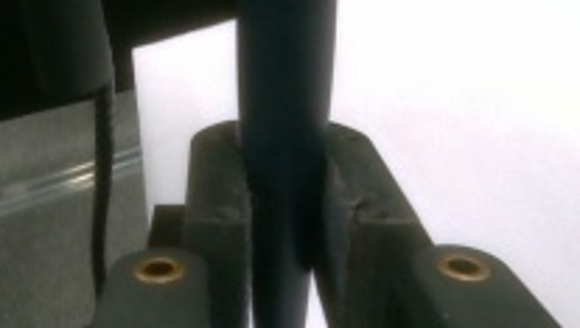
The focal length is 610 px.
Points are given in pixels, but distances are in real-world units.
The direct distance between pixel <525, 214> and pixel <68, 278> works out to 41.5 inches.
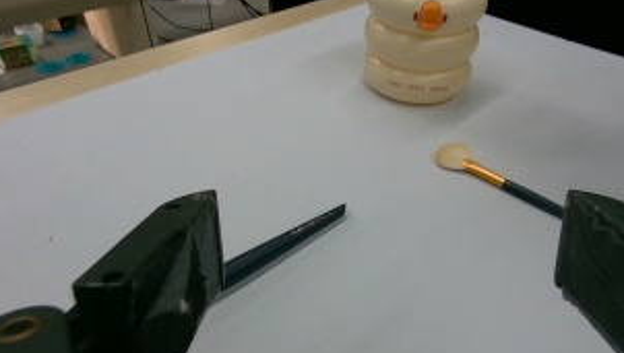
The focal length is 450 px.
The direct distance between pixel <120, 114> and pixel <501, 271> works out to 12.6 inches.
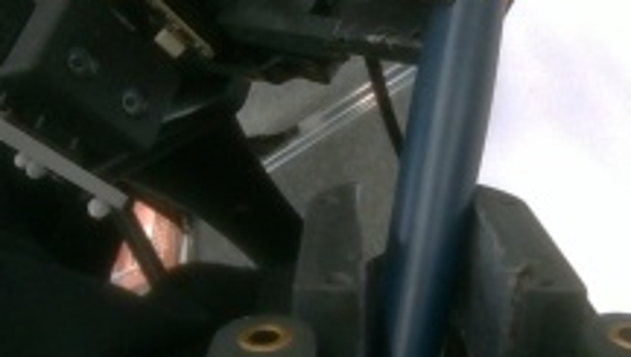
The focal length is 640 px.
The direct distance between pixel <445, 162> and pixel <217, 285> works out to 15.1 inches.
